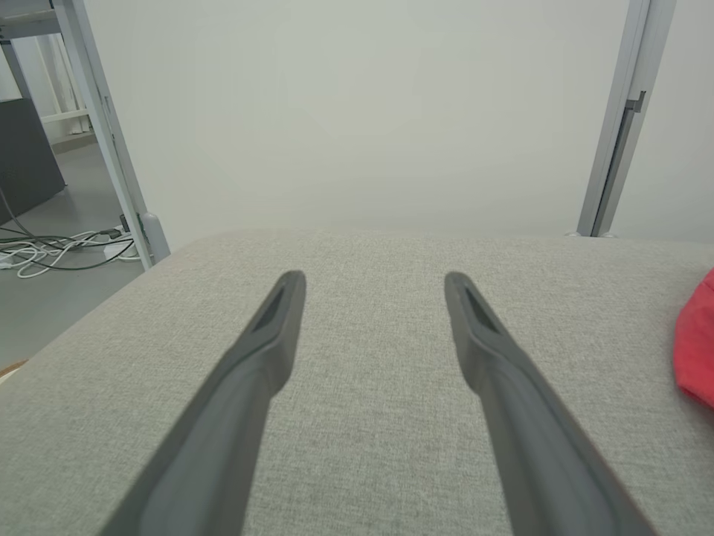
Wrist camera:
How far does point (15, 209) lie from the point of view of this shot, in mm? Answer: 1552 millimeters.
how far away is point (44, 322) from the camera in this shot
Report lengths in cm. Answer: 105.7 centimeters.
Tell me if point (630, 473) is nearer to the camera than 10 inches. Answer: Yes.
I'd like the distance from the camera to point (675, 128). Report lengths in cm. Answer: 55.9 centimeters.
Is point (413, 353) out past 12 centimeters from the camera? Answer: Yes.
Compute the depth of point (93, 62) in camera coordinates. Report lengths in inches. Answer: 29.6 inches.
